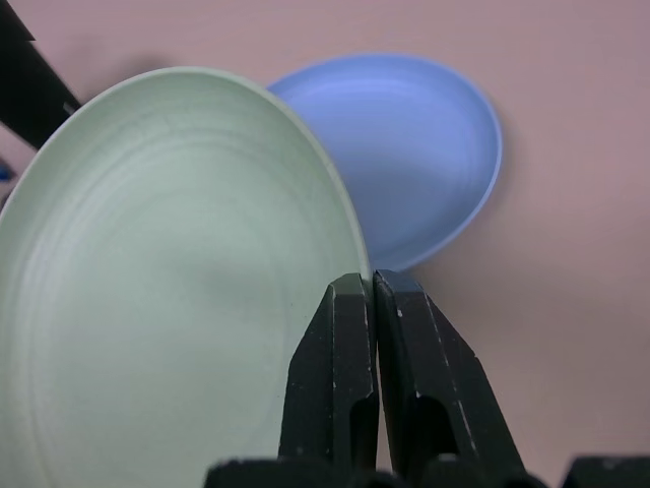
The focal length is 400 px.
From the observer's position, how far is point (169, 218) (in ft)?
0.52

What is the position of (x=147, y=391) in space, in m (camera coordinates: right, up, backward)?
(-0.063, -0.055, -0.147)

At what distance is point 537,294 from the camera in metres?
0.19

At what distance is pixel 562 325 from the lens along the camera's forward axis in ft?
0.59

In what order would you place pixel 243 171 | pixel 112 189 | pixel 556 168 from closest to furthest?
pixel 243 171 → pixel 112 189 → pixel 556 168

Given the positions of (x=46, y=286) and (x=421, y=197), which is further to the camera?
(x=421, y=197)

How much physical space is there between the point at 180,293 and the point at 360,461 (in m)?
0.11

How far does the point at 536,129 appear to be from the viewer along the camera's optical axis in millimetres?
231

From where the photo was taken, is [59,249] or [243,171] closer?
[243,171]

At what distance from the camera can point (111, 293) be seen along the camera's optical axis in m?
0.17

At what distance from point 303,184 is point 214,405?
79 millimetres

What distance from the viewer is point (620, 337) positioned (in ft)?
0.57

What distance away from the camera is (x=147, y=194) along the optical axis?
165 millimetres

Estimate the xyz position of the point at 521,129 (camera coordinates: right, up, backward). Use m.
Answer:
(0.119, 0.067, -0.234)

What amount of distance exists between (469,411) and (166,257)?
0.13m

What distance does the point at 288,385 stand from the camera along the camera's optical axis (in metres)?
0.07

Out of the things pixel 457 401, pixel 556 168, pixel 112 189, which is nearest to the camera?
pixel 457 401

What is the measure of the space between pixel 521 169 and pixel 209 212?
171mm

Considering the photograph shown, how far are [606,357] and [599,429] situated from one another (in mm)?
31

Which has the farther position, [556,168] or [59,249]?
[556,168]

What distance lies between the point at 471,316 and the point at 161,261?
14.1cm

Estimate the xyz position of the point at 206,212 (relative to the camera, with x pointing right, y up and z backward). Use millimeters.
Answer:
(-42, 12, -151)

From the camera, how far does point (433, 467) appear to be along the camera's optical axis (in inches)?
2.13
